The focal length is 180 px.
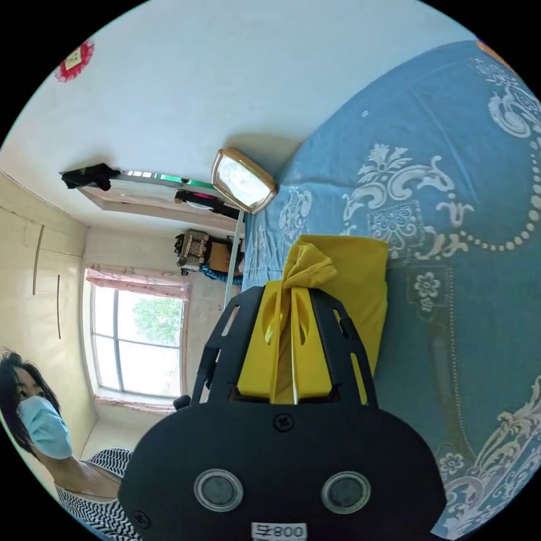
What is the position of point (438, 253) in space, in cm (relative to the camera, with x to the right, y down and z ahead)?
(34.5, -4.5, 26.4)

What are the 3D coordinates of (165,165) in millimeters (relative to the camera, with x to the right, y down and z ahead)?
(-979, -989, 1350)

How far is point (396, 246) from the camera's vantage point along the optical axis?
0.37 m

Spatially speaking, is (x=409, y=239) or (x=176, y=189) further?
(x=176, y=189)

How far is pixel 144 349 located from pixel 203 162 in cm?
500.2

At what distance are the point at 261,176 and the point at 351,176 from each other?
2.540 ft

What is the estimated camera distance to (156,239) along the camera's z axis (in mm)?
3992

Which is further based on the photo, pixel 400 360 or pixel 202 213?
pixel 202 213

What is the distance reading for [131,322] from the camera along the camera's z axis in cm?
387.7

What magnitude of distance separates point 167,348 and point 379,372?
5.29m

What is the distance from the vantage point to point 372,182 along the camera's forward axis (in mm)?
464

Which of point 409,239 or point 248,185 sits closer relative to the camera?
point 409,239

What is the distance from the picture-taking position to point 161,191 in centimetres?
181.2

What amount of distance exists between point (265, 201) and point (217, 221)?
197.3 centimetres

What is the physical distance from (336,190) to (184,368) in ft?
17.30

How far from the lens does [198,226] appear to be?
10.530 feet

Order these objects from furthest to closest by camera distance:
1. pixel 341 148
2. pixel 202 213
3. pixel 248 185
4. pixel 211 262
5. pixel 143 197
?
pixel 211 262, pixel 202 213, pixel 143 197, pixel 248 185, pixel 341 148

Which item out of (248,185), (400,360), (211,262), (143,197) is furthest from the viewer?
(211,262)

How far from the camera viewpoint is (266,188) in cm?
124.7

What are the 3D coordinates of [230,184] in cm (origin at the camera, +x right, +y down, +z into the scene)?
(-36.1, -76.3, 147.8)

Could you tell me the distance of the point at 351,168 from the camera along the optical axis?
0.55 meters

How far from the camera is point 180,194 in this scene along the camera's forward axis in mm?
1691

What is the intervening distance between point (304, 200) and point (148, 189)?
1.97 meters
